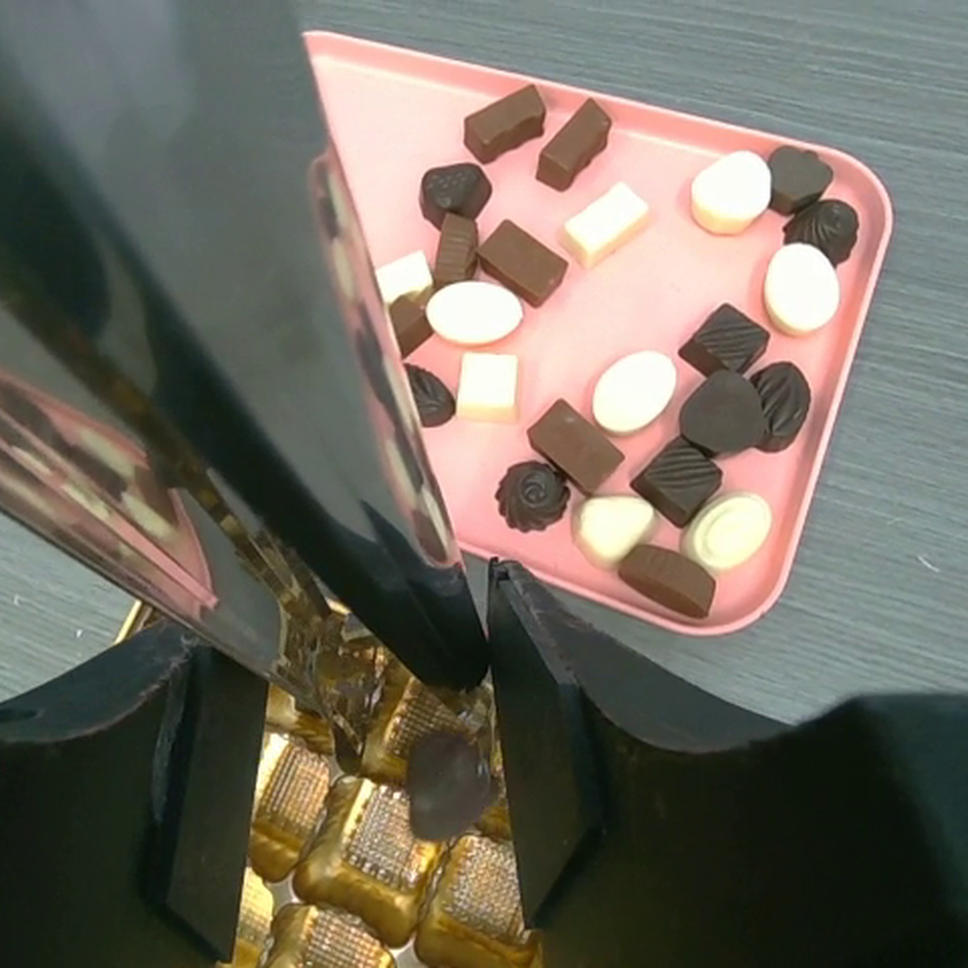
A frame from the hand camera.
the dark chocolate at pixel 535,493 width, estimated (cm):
2.7
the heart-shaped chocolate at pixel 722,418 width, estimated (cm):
3.3
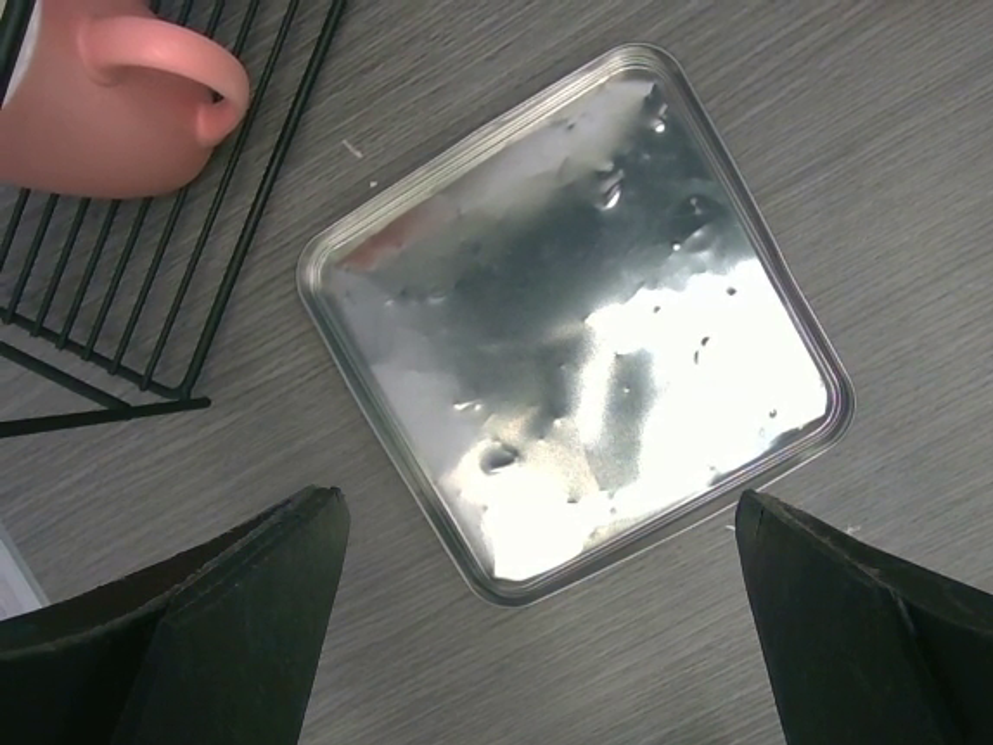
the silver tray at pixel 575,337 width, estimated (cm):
18.9
